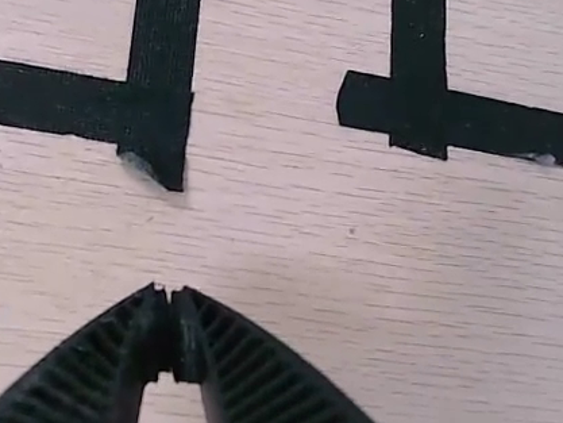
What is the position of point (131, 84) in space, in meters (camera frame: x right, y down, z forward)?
(-0.042, -0.036, 0.170)

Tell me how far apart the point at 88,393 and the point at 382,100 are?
0.130 m

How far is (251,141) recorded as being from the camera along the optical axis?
0.176m

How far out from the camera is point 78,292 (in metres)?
0.152

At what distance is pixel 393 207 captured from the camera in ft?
0.600

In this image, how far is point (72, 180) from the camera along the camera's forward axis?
0.159 metres

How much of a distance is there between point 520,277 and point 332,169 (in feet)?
0.207

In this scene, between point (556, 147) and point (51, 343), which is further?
point (556, 147)

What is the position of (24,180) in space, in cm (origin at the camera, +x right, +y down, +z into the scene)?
(-6.7, -0.8, 15.6)

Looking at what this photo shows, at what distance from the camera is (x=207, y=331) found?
0.374 ft

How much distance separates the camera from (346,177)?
0.181 metres

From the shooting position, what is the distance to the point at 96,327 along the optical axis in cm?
10.9

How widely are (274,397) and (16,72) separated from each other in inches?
4.64

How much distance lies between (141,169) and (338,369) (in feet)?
0.249

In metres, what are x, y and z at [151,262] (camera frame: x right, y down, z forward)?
(-0.034, 0.014, 0.160)

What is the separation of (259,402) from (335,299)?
0.252 feet

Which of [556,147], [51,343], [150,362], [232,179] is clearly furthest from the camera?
[556,147]

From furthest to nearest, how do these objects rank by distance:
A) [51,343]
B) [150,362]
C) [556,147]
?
[556,147] > [51,343] > [150,362]

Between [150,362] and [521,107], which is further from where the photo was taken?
[521,107]

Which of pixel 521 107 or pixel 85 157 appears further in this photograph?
pixel 521 107

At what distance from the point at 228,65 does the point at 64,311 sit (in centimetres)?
8.4

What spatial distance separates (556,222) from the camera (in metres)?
0.196

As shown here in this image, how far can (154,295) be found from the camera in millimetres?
123
